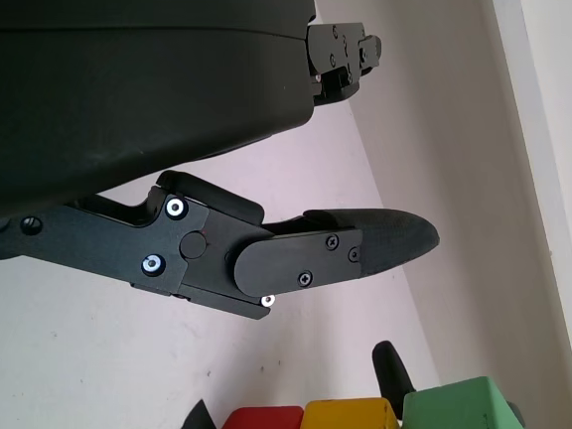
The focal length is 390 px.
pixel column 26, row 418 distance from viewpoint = 15 centimetres
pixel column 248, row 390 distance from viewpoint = 26 centimetres
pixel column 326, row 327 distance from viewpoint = 35 centimetres
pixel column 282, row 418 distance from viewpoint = 21 centimetres
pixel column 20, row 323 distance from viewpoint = 16 centimetres
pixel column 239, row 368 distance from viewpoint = 25 centimetres
